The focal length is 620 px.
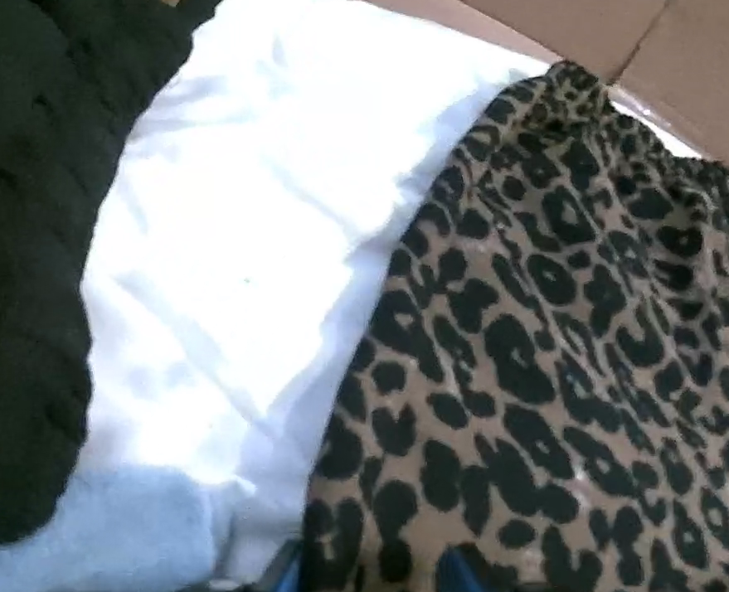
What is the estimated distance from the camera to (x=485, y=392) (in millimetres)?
196

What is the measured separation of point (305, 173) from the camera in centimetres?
21.7

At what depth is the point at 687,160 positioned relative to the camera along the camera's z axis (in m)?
0.362

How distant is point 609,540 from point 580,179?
6.88 inches

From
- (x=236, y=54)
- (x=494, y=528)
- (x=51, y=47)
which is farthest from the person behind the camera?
(x=236, y=54)

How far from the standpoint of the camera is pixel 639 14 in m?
0.407

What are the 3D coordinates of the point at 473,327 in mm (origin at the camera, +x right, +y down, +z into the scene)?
(37, 10, 208)

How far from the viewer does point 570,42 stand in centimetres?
44.3

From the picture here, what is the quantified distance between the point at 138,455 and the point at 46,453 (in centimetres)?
6.1

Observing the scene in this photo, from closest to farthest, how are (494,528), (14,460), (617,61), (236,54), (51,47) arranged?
(14,460) < (51,47) < (494,528) < (236,54) < (617,61)

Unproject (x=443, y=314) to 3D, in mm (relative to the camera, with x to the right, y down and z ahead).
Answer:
(26, 6, 208)

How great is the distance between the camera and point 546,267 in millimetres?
244

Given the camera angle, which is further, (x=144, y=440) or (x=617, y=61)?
(x=617, y=61)

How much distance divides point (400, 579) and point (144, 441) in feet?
0.246

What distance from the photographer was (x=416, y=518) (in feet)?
0.520

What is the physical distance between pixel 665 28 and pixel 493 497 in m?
0.409

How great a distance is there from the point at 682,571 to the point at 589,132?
0.221 m

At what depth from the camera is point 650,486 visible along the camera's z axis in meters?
0.198

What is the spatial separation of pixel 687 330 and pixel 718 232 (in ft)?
0.278

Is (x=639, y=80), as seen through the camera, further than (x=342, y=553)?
Yes

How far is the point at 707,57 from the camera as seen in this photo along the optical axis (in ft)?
1.341

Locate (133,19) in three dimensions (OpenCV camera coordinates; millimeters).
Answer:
(-65, -81, 155)

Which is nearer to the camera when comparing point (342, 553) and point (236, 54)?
point (342, 553)
